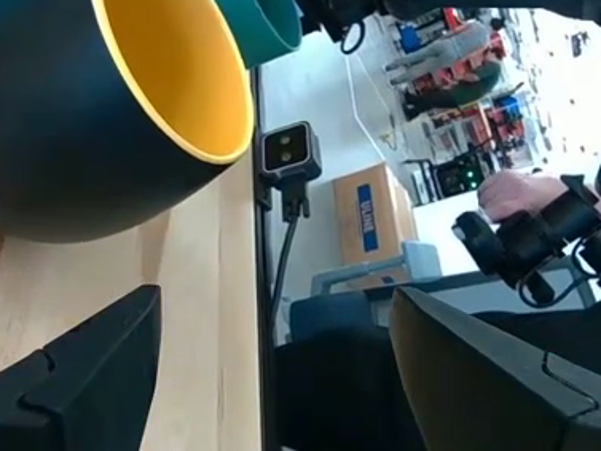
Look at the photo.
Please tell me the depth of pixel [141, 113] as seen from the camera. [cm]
14.8 centimeters

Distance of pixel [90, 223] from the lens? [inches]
7.0 inches

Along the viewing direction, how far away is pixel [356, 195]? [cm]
332.7 centimeters

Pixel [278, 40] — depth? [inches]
11.8 inches

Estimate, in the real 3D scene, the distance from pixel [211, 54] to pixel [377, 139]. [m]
4.562 meters

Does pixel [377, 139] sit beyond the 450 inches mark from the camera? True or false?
False

